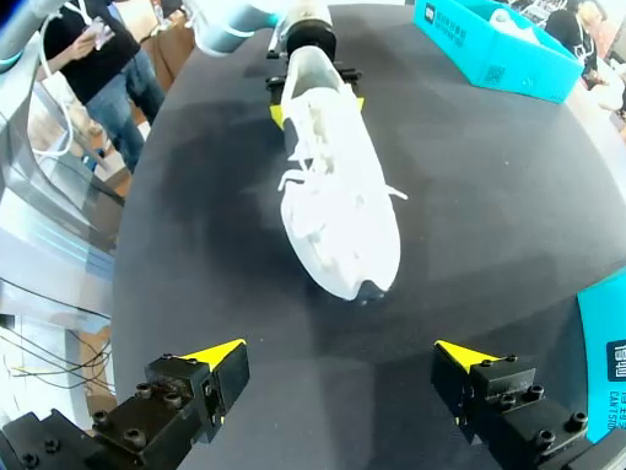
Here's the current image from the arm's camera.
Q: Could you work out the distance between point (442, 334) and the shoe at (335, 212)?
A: 16.0 cm.
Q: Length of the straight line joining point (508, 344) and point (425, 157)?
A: 25.4 cm.
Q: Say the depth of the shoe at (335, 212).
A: 21.5 cm.
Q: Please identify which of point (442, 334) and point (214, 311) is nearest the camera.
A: Point (442, 334).
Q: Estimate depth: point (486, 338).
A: 20.9 cm.
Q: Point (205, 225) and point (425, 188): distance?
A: 27.5 cm.
